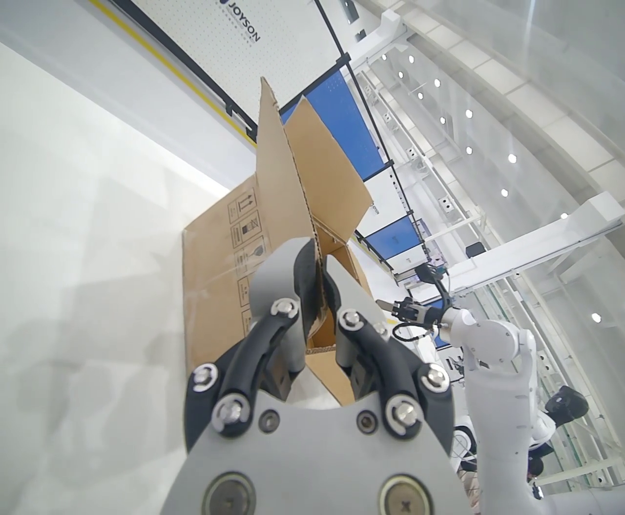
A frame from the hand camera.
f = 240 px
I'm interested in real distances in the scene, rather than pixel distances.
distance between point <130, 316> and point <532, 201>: 680.7 cm.
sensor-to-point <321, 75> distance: 203.6 cm.
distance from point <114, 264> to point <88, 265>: 2.6 cm.
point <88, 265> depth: 24.0 cm.
